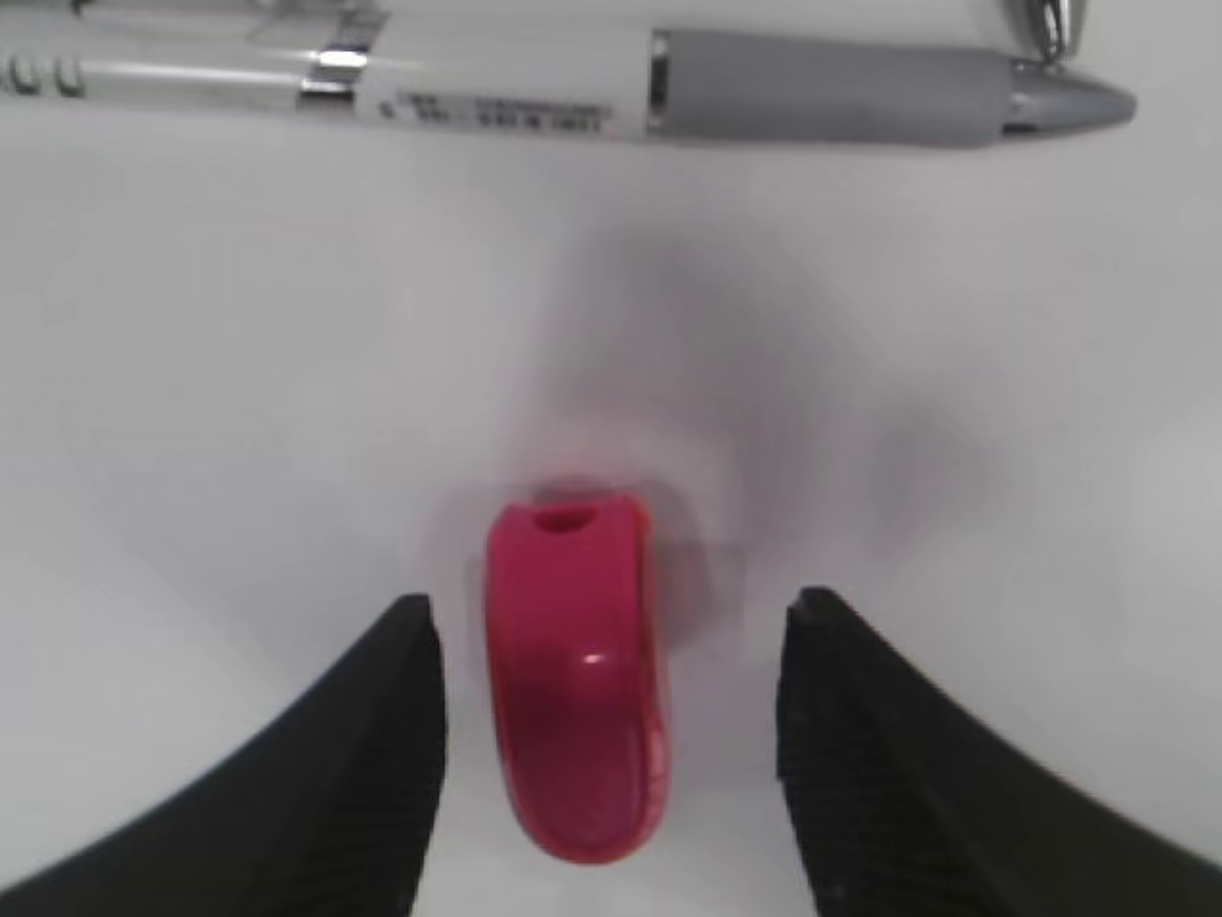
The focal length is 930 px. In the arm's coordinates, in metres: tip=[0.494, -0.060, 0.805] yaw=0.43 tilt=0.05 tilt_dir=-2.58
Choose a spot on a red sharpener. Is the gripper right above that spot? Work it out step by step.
Red sharpener: at (575, 660)
Going straight down, the gripper lands at: (605, 618)
Error right in the image ≈ -0.003 m
Error up in the image ≈ 0.005 m (measured in the arm's xy plane; from this camera angle, the point appears below the landing spot)
Image right, in the arm's axes = (cos(yaw), sin(yaw)) = (cos(0.43), sin(0.43)) = (0.909, 0.417)
Image up, in the arm's axes = (-sin(yaw), cos(yaw)) = (-0.417, 0.909)
Move = error right * image right + error up * image up = -0.003 * (0.909, 0.417) + 0.005 * (-0.417, 0.909) = (-0.005, 0.003) m
Goal = tip + move = (0.494, -0.060) + (-0.005, 0.003) = (0.489, -0.057) m
Distance to move = sqrt((-0.005)^2 + 0.003^2) = 0.006 m
Lined up (within 0.02 m)? 0.006 < 0.02, so yes
